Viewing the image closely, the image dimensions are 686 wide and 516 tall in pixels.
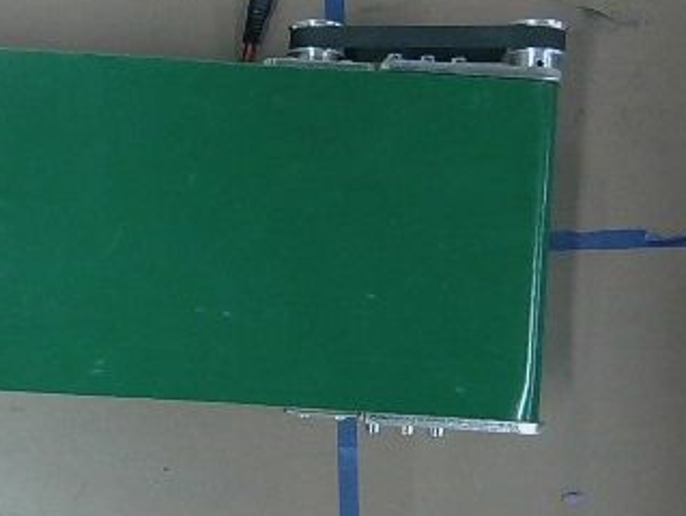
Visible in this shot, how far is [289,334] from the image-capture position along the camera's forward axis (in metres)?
0.436

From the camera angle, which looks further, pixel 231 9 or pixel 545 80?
pixel 231 9

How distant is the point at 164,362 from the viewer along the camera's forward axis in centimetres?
42.8

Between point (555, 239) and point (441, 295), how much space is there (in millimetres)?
108

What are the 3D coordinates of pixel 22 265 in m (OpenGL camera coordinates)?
(-0.140, -0.003, -0.424)

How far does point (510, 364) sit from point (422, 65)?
13.7 cm

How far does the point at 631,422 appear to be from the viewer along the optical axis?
1.729ft

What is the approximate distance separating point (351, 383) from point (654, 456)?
7.37 inches

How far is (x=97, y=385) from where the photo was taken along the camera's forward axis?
0.424 m

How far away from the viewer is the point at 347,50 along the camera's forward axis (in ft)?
1.538

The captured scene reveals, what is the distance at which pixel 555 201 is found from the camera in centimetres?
52.7

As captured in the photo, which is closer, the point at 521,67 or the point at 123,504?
the point at 521,67

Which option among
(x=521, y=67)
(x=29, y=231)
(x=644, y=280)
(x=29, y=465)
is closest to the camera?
(x=29, y=231)

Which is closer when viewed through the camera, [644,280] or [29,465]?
[29,465]

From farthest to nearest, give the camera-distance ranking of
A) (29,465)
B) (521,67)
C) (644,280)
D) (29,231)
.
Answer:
(644,280), (29,465), (521,67), (29,231)

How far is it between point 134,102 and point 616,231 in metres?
0.257

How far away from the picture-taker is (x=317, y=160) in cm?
44.1

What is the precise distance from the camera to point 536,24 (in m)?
0.457

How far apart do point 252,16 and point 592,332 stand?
0.779 feet

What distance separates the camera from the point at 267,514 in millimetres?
502

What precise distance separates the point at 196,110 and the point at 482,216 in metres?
0.134

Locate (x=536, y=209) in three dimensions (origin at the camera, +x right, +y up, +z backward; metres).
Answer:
(0.085, 0.021, -0.452)

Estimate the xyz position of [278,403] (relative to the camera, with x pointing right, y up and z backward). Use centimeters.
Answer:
(-2.8, -6.4, -43.3)
